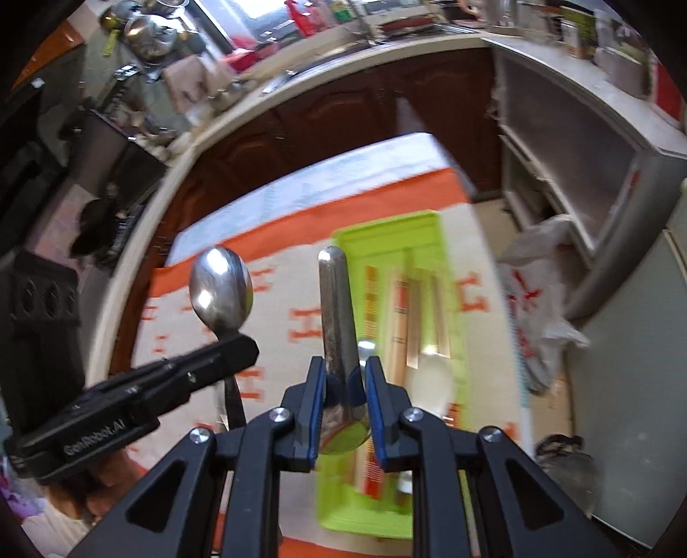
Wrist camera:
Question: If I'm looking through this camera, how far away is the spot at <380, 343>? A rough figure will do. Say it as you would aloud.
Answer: twenty-five centimetres

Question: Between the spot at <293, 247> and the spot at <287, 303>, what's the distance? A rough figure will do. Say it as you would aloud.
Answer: nine centimetres

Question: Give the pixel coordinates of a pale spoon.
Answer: <434, 380>

